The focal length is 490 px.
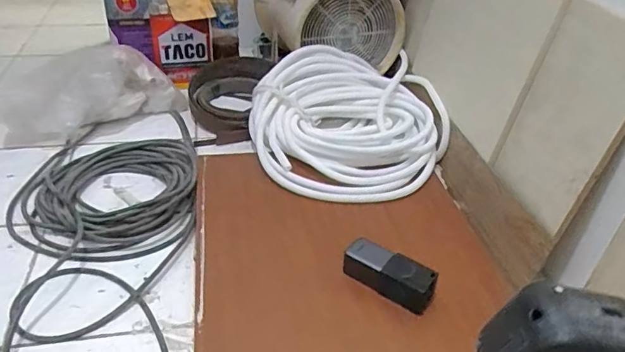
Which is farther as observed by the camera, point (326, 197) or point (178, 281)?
point (326, 197)

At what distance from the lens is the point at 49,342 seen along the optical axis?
2.691 ft

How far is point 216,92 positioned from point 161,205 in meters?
0.582

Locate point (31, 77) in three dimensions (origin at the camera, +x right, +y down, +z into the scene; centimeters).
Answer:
(-78.7, -27.5, 138.4)

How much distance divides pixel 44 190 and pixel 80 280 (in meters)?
0.283

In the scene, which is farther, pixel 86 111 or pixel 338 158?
pixel 86 111

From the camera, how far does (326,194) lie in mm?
1087

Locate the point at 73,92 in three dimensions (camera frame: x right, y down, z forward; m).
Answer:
(-0.626, -0.218, 1.298)

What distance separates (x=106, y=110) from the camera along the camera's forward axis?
136.9 cm

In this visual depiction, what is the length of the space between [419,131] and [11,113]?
106.7cm

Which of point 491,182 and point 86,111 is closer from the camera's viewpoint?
point 491,182

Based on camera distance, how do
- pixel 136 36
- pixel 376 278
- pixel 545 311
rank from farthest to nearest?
pixel 136 36
pixel 376 278
pixel 545 311

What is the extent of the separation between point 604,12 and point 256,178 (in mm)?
752

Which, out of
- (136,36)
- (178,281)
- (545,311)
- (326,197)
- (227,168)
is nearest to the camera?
(545,311)

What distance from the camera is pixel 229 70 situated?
1586mm

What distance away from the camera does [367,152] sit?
1.153 metres

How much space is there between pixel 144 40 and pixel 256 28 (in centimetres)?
36.8

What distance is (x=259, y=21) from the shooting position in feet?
5.465

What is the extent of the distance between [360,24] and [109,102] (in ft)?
2.415

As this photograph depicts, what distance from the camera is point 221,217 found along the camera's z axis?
41.03 inches

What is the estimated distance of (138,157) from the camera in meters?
1.241

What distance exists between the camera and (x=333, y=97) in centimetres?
137.1

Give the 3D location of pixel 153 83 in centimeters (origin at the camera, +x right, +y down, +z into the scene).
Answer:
(-46.1, -26.6, 143.2)
